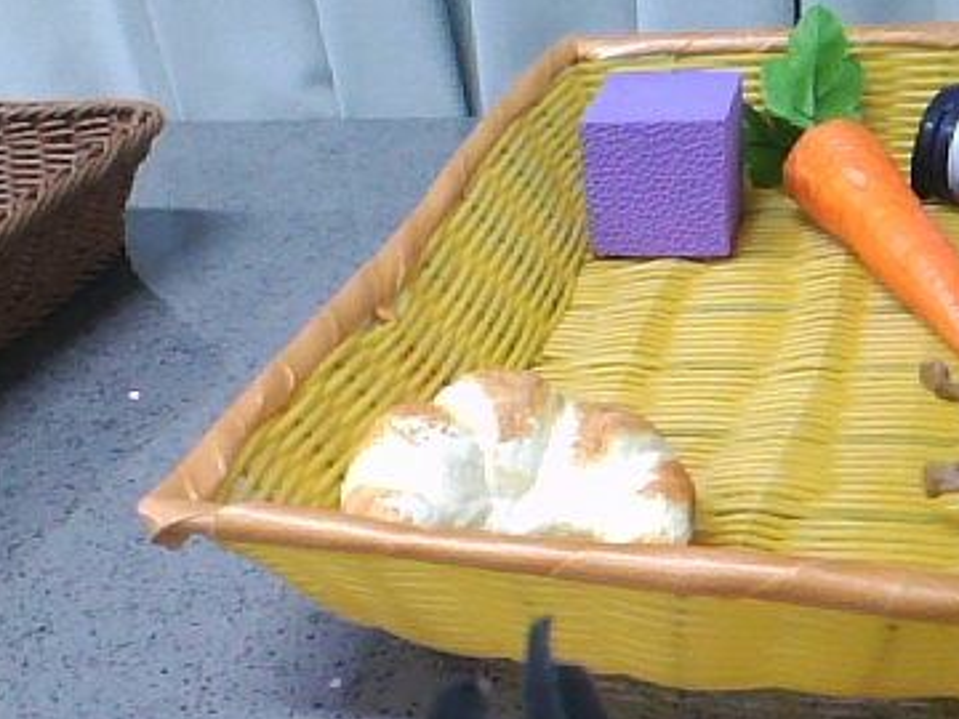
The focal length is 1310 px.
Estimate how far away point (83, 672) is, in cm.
38.7
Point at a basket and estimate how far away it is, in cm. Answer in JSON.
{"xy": [835, 581], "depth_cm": 27.7}
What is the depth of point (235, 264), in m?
0.638
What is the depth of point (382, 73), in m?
0.794
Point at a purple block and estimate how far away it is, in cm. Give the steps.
Pixel: (664, 129)
Opposite edges: (661, 73), (661, 256)
Size in pixels = 256 - 73 = 183 px
Real size ≈ 7.8 cm
Distance from the camera = focal length × real size / size in pixels = 1310 × 7.8 / 183 = 55.8 cm
